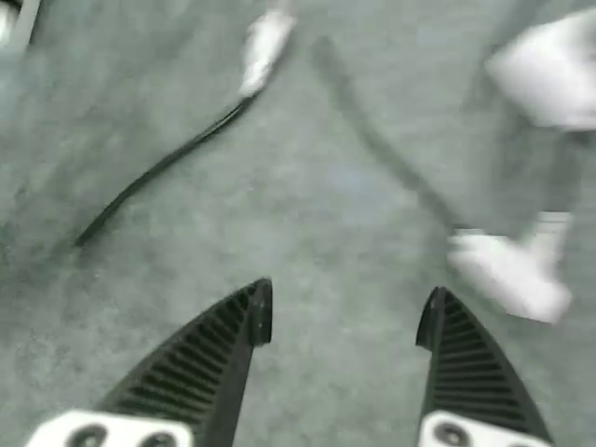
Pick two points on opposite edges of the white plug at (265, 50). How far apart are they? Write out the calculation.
True size ≈ 2.0 cm
Edge pixels: (247, 41), (278, 57)
Size in pixels = √((278 − 247)² + (57 − 41)²) = 35 px
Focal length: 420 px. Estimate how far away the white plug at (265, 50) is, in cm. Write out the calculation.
Distance = focal length × true size / size in pixels = 420 × 2.0 / 35 = 24.0 cm
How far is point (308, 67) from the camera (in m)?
0.24
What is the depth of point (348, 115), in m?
0.24
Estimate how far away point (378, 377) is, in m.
0.24
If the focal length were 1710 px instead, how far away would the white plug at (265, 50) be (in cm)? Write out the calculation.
Distance = focal length × true size / size in pixels = 1710 × 2.0 / 35 = 97.7 cm
